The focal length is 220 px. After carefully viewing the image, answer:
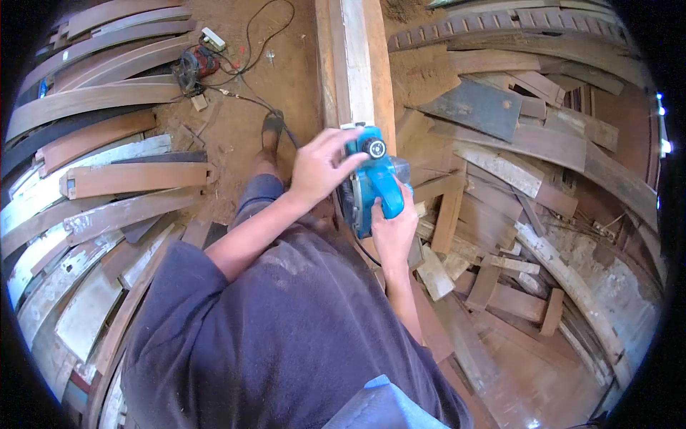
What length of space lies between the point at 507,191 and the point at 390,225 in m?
1.22

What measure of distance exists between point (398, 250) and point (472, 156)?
3.814 ft

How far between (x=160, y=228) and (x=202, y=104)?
0.83 meters

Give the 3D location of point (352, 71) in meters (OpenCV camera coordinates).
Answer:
(0.031, -0.284, 0.397)

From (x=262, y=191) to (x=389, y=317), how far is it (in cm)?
54.5

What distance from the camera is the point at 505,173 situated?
1036 mm

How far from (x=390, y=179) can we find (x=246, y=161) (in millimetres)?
1026

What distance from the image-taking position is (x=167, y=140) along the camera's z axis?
990mm

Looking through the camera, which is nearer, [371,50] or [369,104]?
[369,104]

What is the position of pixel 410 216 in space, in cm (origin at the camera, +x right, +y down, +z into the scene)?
(12.2, 1.6, 35.7)

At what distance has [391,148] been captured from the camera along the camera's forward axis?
0.62m

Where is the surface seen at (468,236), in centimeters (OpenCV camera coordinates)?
(87.2, 19.8, 128.7)

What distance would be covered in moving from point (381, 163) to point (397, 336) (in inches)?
12.13

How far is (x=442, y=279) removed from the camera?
4.193ft

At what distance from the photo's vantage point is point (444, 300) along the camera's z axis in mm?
1235

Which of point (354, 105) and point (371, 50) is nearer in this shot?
point (354, 105)

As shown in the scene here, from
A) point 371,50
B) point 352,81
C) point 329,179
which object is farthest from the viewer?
point 371,50

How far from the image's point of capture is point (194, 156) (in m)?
1.08

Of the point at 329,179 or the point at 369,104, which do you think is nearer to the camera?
the point at 329,179

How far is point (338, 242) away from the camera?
48.3cm

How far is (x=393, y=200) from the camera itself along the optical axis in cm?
36.6

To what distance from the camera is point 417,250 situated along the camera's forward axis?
137.7cm

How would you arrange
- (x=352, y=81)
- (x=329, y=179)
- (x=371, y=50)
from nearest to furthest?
(x=329, y=179)
(x=352, y=81)
(x=371, y=50)
